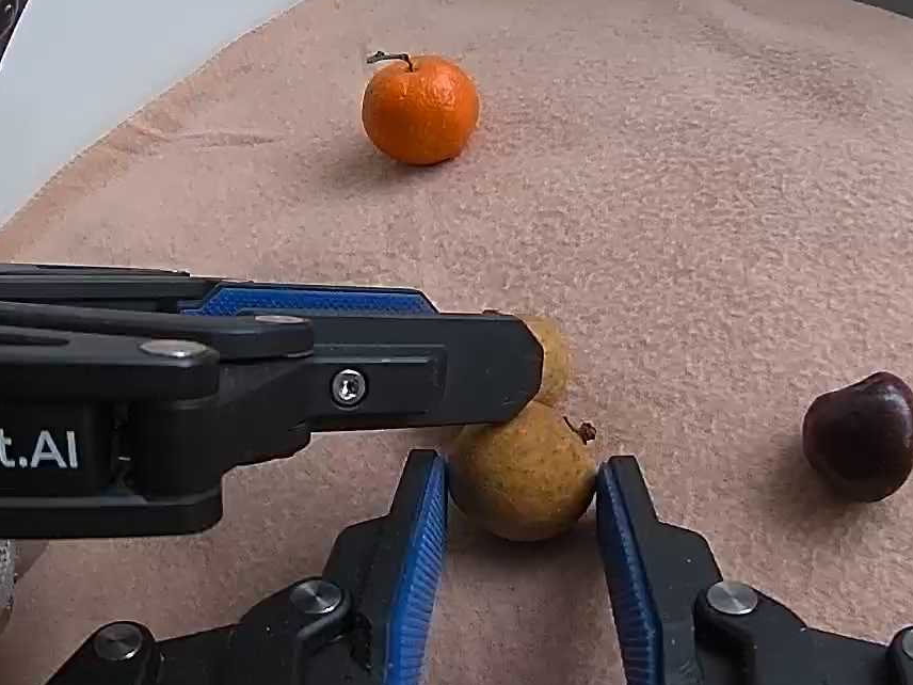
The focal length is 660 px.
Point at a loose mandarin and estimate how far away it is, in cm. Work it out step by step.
Location: (420, 108)
Endpoints: (360, 106), (477, 114)
Apparent size = √((477 − 360)² + (114 − 106)²) = 117 px
True size ≈ 3.7 cm
Distance = focal length × true size / apparent size = 660 × 3.7 / 117 = 20.9 cm
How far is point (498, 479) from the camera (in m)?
0.112
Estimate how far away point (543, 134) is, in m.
0.203
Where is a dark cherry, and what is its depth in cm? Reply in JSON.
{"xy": [862, 434], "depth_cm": 10.6}
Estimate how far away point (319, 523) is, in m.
0.131
